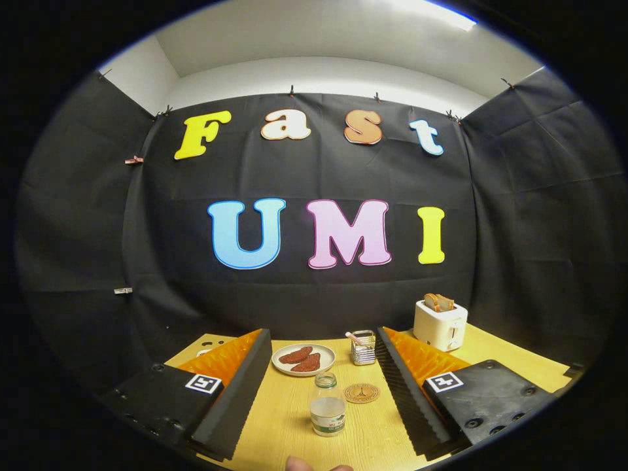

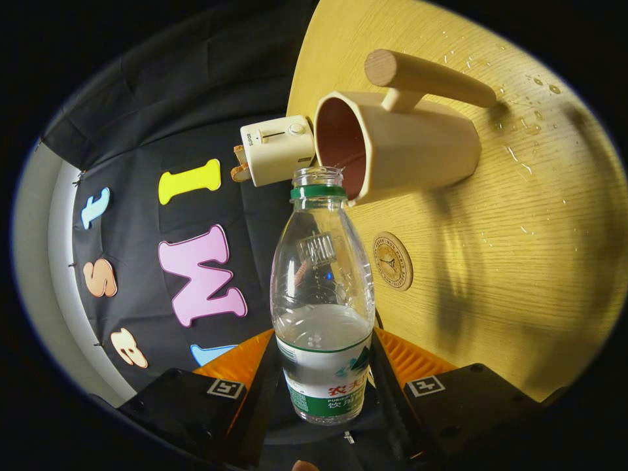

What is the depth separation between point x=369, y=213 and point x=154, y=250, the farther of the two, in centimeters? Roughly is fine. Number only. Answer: 31
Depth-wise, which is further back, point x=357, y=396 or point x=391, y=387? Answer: point x=357, y=396
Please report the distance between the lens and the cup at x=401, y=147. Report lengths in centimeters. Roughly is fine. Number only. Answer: 9
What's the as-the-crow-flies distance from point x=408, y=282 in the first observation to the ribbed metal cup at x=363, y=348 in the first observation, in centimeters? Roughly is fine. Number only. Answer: 43
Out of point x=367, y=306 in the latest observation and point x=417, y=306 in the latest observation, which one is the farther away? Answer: point x=417, y=306 in the latest observation
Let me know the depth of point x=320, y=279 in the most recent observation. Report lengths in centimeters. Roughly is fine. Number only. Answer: 10
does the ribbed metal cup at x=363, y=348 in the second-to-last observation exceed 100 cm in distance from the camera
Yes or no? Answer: No.
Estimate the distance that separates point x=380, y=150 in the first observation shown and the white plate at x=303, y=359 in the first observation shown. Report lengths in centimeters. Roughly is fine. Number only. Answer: 102
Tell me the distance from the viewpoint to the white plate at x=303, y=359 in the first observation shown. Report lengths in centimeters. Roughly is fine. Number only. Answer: 57
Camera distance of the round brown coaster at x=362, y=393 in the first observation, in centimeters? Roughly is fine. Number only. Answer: 35
